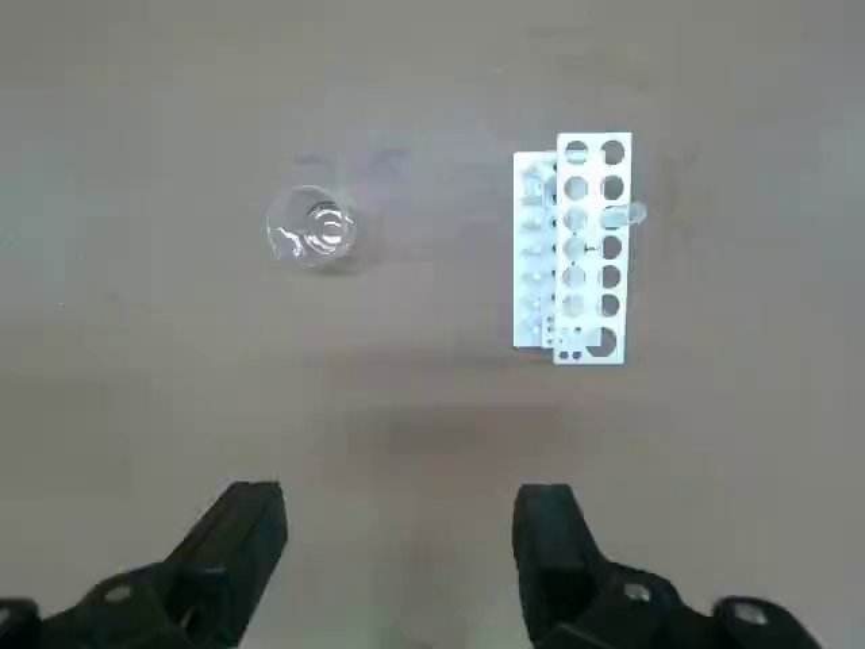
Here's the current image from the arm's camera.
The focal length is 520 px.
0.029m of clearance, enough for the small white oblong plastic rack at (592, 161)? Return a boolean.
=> false
